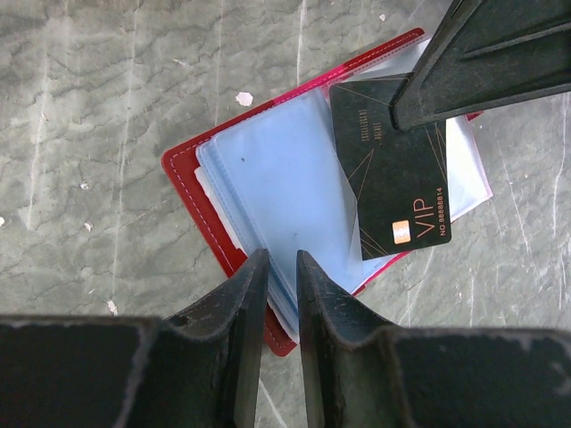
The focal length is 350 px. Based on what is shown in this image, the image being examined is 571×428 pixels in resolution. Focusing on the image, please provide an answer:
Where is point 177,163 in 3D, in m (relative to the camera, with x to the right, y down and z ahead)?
(-0.043, -0.021, 0.142)

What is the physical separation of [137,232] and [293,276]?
0.224ft

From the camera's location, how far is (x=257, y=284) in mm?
113

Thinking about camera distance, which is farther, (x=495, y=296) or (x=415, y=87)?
(x=495, y=296)

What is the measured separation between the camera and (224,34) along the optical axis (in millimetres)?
154

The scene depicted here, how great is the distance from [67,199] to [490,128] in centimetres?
24.4

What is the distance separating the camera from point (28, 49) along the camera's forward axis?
124mm

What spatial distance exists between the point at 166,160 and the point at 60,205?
42mm

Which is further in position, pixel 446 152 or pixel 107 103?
pixel 446 152

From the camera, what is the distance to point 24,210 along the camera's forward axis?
0.123 metres

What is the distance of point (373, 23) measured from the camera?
189mm

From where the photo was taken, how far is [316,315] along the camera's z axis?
0.091 m

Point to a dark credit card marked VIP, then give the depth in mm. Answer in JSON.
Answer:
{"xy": [393, 169], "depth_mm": 168}

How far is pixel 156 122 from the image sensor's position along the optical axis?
142 mm

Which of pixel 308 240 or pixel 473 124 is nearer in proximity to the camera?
pixel 308 240

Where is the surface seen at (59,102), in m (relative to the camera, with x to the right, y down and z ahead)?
(-0.083, -0.042, 0.127)

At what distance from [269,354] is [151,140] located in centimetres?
10.8

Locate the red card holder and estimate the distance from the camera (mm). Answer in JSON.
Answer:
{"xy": [185, 171], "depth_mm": 142}

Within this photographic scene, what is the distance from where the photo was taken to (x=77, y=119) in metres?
0.130
